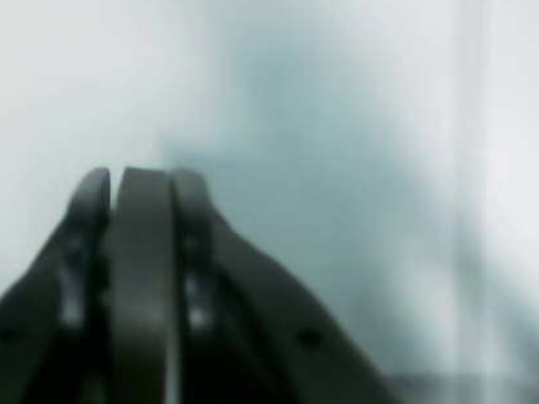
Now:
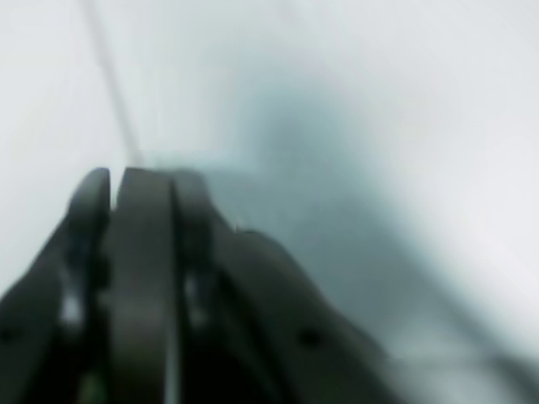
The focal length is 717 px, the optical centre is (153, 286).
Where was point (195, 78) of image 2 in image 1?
out of view
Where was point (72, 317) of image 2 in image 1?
on the gripper
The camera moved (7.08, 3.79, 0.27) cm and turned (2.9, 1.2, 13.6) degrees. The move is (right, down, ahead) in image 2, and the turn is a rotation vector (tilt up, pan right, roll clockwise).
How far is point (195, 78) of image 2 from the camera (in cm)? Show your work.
In image 1: out of view, so can't triangulate
Depth by eye ≈ 14.7 cm
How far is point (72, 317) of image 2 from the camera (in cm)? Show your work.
In image 1: it moves with the camera, so can't triangulate
Depth by eye ≈ 8.7 cm
